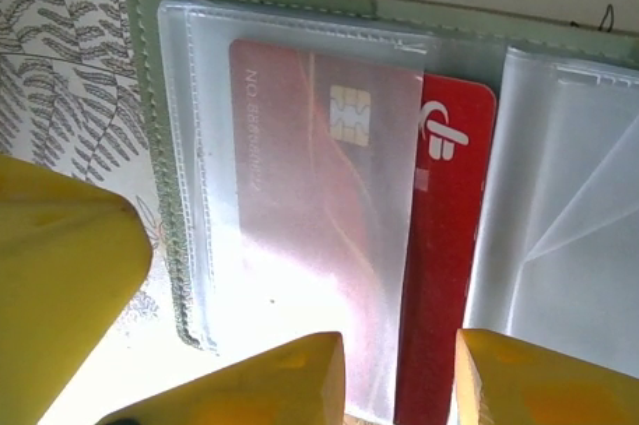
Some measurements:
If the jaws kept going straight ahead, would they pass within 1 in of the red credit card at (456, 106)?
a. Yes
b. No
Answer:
b. No
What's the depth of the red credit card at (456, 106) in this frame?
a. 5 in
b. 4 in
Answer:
b. 4 in
